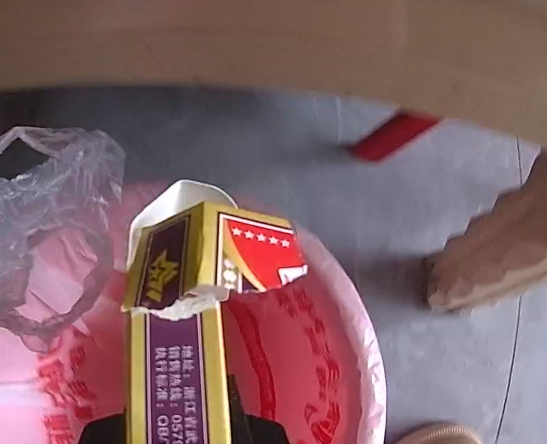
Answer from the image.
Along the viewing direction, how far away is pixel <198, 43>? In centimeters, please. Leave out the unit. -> 13.2
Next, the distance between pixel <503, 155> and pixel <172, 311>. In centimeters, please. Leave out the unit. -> 63.0
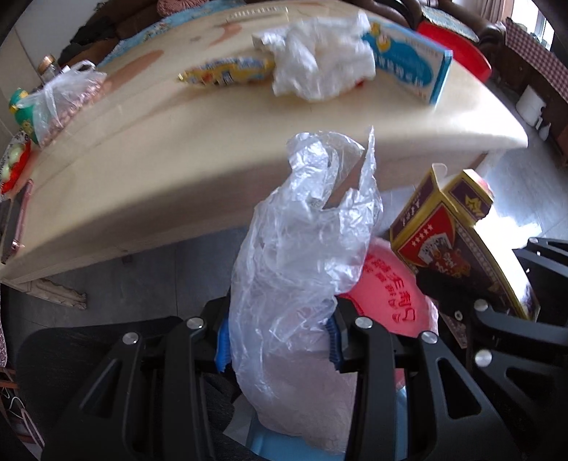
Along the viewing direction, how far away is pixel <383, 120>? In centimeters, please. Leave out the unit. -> 15.5
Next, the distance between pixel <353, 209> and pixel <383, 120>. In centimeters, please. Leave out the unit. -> 11.8
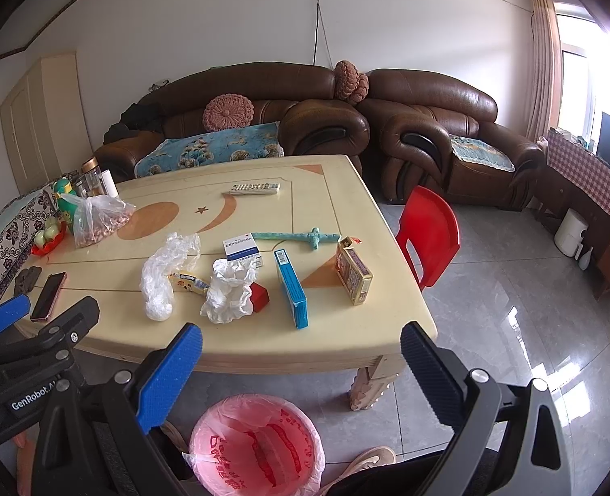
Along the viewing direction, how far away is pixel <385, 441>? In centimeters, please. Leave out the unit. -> 53.4
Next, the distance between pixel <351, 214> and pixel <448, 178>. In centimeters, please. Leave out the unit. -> 117.4
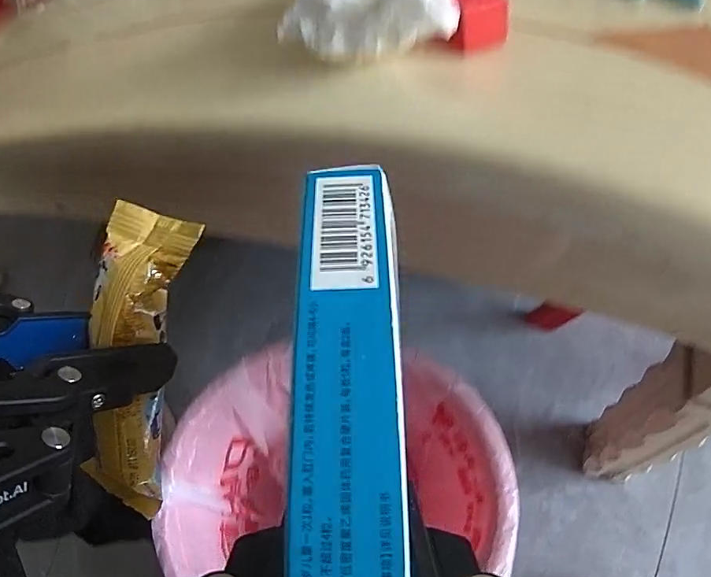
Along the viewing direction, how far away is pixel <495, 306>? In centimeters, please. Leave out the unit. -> 66.3
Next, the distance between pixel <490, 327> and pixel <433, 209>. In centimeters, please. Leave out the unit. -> 47.3
